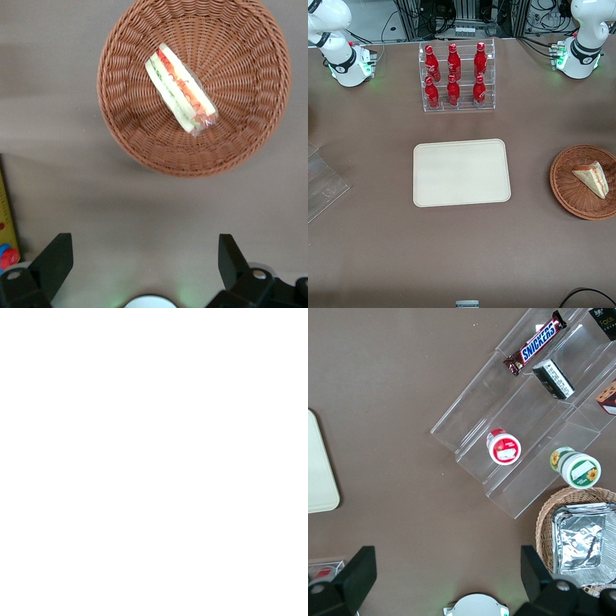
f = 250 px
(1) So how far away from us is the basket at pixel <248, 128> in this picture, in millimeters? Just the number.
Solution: 420
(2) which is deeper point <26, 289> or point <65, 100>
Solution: point <65, 100>
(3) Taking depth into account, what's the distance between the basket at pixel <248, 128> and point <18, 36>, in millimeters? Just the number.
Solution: 413
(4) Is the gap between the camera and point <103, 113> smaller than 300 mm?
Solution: No
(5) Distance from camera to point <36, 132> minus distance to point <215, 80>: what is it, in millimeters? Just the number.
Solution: 72
